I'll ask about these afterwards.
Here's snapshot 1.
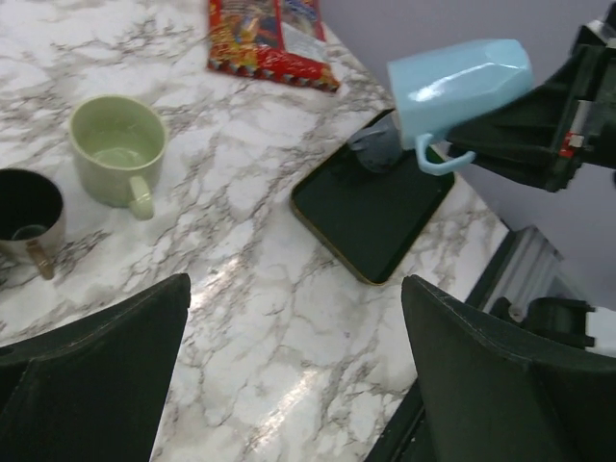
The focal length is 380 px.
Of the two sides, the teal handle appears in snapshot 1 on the right.
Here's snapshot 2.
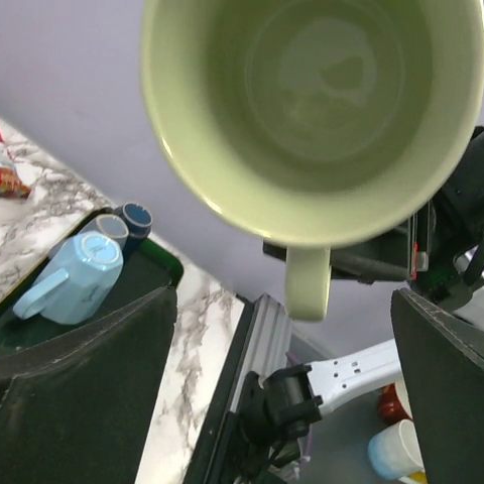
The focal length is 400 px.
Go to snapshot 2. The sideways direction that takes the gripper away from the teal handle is right.
